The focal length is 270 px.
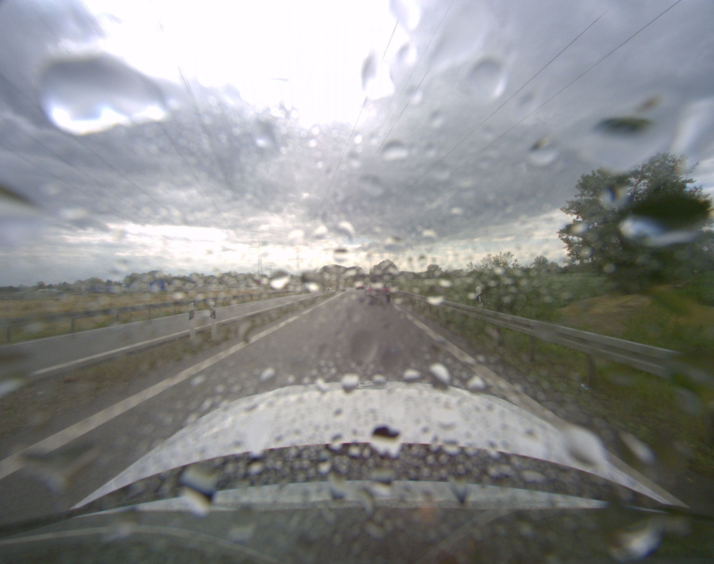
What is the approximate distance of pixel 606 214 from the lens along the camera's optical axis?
44.2m

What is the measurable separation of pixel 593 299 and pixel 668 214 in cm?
2004

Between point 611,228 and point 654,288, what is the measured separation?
15.8 metres

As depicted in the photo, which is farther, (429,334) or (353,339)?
(429,334)

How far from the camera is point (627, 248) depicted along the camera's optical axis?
42.2m

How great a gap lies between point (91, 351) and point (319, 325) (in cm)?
580

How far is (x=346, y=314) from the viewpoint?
12890 millimetres

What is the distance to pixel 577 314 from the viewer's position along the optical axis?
24.9 metres

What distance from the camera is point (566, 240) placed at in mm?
56839

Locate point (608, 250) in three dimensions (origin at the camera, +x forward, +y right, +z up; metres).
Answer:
(43.78, 40.32, 4.81)

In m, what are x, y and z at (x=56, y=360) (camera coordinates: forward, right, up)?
(5.51, -6.30, -1.62)

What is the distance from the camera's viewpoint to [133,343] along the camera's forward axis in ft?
22.9

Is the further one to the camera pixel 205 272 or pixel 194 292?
pixel 194 292

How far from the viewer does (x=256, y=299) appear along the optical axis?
32.5 m

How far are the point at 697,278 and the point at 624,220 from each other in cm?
3127

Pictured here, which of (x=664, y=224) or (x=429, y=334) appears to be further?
(x=664, y=224)

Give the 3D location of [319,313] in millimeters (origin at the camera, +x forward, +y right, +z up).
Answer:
(13288, -2117, -1605)

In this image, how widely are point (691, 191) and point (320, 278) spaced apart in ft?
189

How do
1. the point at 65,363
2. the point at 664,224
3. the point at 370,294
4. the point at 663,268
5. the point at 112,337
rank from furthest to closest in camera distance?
the point at 663,268 > the point at 664,224 > the point at 370,294 > the point at 112,337 > the point at 65,363

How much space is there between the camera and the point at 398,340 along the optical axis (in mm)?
6829

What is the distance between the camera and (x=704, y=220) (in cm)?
4098

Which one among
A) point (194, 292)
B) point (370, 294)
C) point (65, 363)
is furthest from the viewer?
point (370, 294)

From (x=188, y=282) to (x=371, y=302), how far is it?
37.7 feet
